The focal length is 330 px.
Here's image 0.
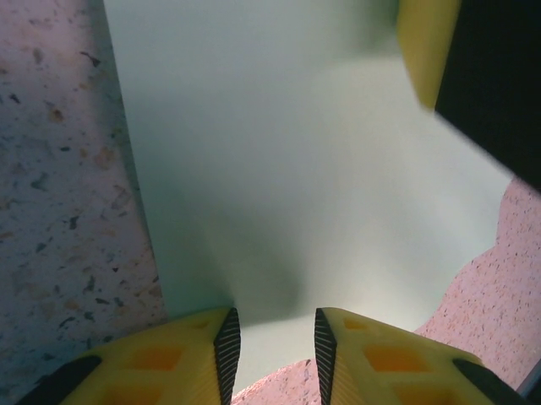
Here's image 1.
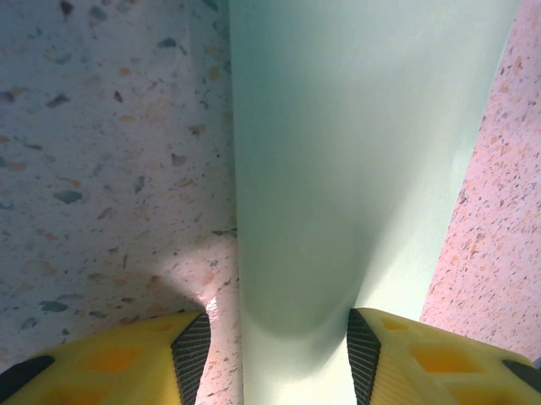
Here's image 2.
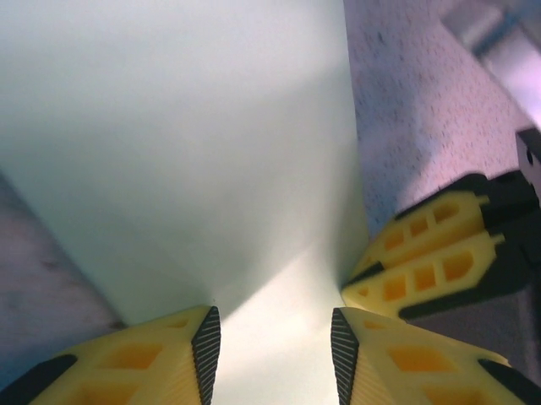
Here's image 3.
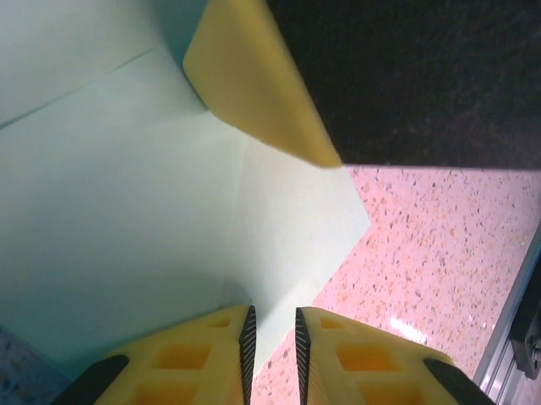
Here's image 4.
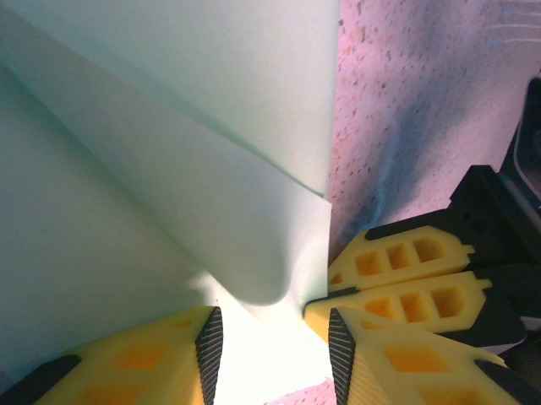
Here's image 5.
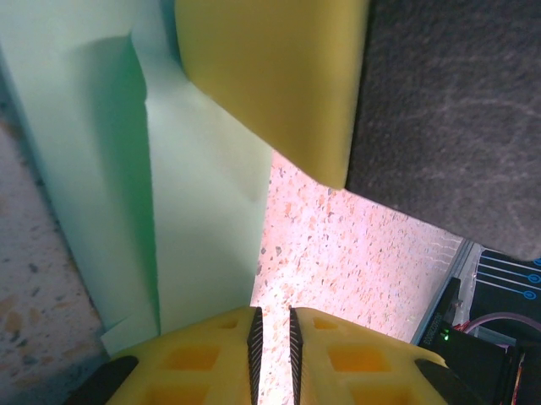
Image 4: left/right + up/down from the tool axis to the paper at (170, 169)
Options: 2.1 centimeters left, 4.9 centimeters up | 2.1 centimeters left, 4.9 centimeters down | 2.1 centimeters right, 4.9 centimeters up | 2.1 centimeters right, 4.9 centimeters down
2.1 centimeters left, 4.9 centimeters up
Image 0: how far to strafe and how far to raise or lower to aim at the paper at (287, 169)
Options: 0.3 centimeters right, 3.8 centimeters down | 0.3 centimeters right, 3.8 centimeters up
0.3 centimeters right, 3.8 centimeters up
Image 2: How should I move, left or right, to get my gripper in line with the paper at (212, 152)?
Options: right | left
left
